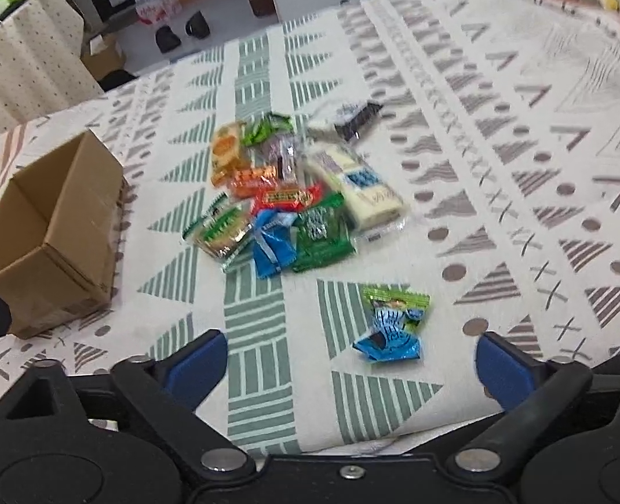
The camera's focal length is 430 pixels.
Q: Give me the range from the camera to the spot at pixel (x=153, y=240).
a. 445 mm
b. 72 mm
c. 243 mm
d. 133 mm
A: a. 445 mm
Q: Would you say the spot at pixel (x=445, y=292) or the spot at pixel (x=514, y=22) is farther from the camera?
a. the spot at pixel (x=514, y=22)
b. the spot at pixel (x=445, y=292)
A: a. the spot at pixel (x=514, y=22)
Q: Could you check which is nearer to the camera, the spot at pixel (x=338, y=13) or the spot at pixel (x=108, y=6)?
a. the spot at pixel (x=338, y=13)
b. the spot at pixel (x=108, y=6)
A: a. the spot at pixel (x=338, y=13)
